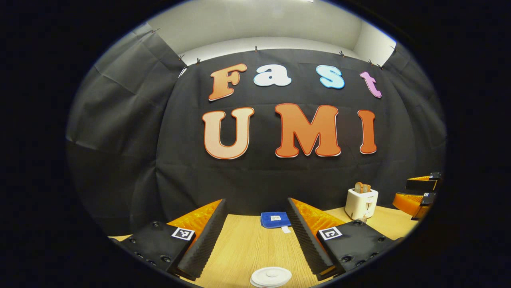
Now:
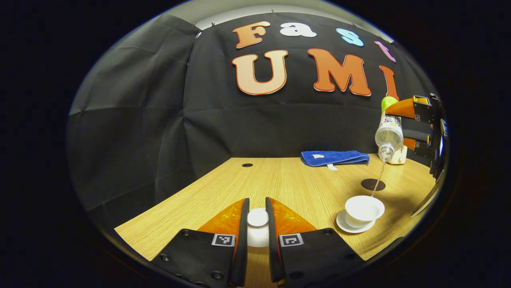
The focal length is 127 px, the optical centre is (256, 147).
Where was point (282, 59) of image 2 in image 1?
[247, 120]
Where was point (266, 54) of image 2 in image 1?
[233, 112]
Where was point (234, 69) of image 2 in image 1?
[203, 126]
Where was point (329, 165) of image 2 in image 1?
[284, 227]
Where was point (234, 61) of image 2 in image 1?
[204, 116]
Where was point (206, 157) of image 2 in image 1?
[175, 205]
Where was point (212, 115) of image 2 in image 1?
[180, 170]
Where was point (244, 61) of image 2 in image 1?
[212, 118]
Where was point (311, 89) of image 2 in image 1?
[272, 155]
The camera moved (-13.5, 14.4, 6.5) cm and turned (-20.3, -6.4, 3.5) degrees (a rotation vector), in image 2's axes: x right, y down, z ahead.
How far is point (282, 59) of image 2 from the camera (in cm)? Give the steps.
In image 1: (247, 120)
Lens distortion: too large to triangulate
Depth ≈ 54.5 cm
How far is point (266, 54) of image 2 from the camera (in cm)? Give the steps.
In image 1: (233, 112)
Lens distortion: too large to triangulate
Depth ≈ 55.3 cm
